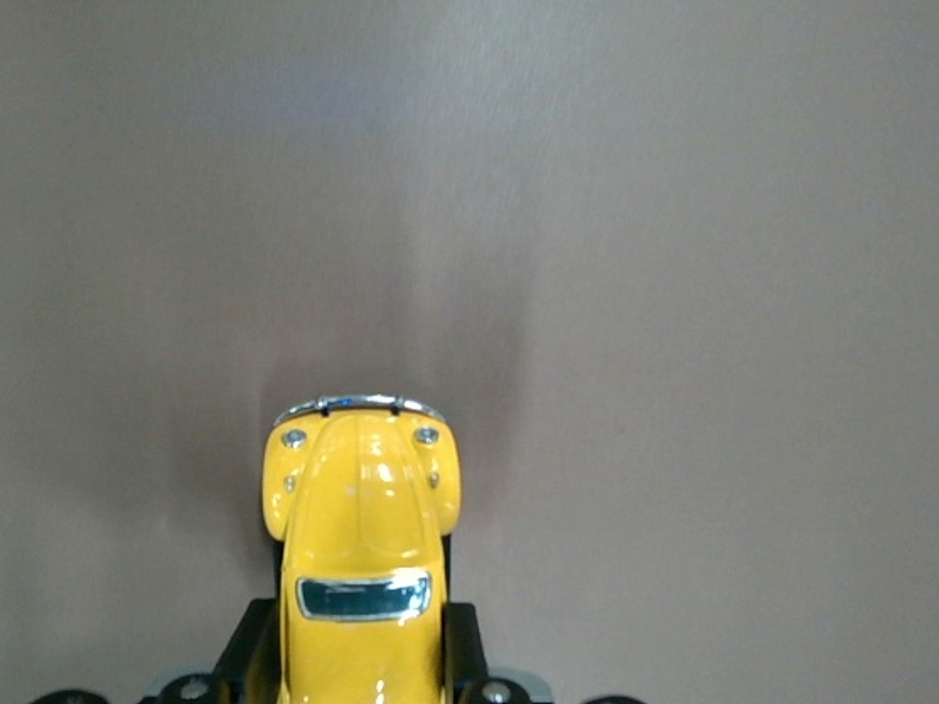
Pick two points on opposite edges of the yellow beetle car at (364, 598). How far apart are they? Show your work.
Actual size ≈ 3.4 cm
Endpoints: (280, 598), (445, 598)
Size in pixels = 445 - 280 = 165 px
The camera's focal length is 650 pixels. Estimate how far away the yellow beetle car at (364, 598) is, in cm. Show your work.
Depth = focal length * actual size / size in pixels = 650 * 3.4 / 165 = 13.4 cm
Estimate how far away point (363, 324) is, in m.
0.161
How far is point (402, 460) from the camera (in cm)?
13.8
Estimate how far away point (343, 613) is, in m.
0.130
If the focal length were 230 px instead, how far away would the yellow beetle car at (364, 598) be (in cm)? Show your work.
Depth = focal length * actual size / size in pixels = 230 * 3.4 / 165 = 4.7 cm
